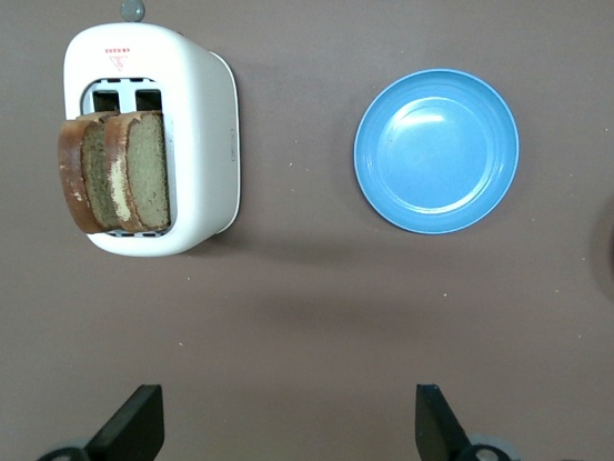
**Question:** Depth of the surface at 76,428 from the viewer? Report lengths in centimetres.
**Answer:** approx. 67.2 centimetres

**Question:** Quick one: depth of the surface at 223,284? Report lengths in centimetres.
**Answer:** approx. 60.3 centimetres

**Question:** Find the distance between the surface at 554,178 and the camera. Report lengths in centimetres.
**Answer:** approx. 53.6 centimetres

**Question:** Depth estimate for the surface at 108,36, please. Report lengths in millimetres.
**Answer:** approx. 393 millimetres

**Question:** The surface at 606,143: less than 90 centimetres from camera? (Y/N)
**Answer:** Y

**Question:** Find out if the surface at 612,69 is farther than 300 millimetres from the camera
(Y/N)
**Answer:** Y

